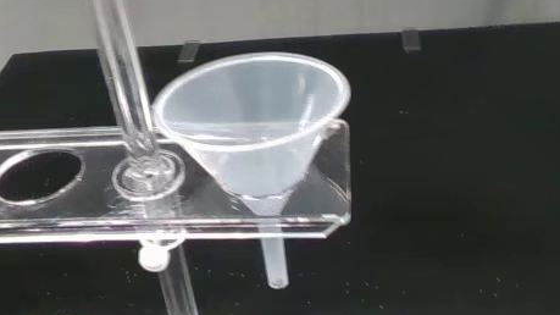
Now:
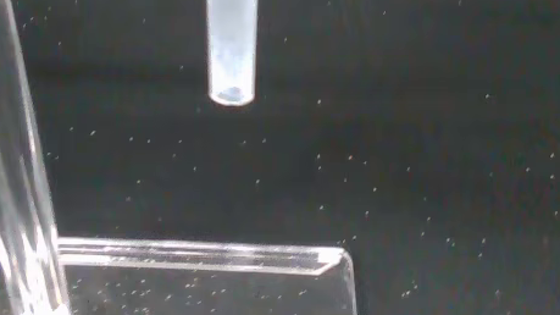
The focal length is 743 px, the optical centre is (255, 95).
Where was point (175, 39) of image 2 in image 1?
hidden
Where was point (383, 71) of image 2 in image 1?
[390, 205]
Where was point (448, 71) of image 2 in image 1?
[432, 202]
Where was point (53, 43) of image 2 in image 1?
hidden
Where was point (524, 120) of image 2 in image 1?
[477, 237]
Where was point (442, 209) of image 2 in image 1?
[418, 302]
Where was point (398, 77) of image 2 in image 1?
[399, 209]
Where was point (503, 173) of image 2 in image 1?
[458, 276]
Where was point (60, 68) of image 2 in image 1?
hidden
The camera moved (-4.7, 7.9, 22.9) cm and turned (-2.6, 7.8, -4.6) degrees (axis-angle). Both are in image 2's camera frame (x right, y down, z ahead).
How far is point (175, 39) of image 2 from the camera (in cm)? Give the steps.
Same point in image 1: hidden, so can't triangulate
Depth ≈ 40.7 cm
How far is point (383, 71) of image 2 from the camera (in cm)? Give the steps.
Same point in image 1: (390, 205)
Lens distortion: small
Without the rotation = (390, 205) rotated by (2.6, -7.8, 4.6) degrees = (279, 176)
Disparity in y = 176 - 71 = 105 px
Pixels from centre = 176 - 95 = 81 px
Depth = (focal length · move down - pixels from centre · move ahead) / disparity = (743 · 7.9 - 81 · 22.9) / 105 = (5869.7 - 1854.9) / 105 = 4014.8 / 105 = 38.2 cm
